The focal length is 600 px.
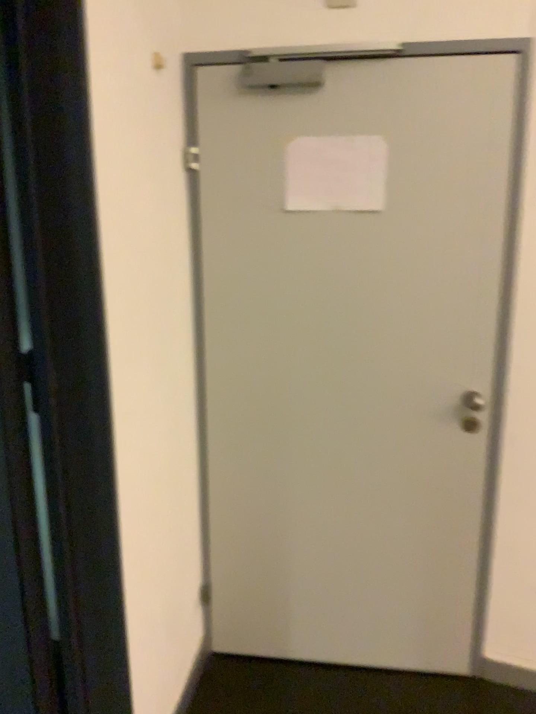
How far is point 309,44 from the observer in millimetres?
1724

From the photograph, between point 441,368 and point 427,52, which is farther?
point 441,368

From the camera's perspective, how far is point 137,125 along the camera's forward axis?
1.57m

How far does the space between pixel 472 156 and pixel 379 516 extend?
46.5 inches

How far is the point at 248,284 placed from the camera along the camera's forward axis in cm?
192

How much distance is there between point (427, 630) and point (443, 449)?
0.68m

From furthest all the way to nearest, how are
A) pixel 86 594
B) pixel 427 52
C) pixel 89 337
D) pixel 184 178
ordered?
pixel 184 178, pixel 427 52, pixel 86 594, pixel 89 337

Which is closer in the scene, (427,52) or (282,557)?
(427,52)

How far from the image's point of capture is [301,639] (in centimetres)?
219

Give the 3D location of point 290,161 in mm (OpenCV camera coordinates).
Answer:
(71, -564, 1813)

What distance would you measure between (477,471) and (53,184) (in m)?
1.53

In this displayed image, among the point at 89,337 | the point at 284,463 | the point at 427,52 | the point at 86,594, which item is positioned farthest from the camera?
the point at 284,463

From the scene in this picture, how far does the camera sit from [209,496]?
212 cm

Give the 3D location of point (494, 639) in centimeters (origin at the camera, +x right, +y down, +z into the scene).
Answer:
(78, 100, 207)

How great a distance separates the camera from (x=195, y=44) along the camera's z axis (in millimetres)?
1798

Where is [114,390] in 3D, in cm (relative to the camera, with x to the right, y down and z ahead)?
(-37, 10, 146)

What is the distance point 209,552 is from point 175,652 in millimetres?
340

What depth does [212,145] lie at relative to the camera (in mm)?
1841

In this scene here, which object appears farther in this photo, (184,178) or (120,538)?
(184,178)

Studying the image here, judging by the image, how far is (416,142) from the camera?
1760 millimetres

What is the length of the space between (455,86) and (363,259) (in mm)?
547

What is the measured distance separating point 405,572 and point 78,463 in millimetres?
1254

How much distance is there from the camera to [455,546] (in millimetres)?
2029
